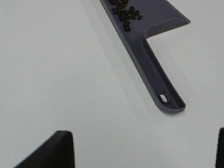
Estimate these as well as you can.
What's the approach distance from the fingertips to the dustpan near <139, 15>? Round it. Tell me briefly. 0.32 m more.
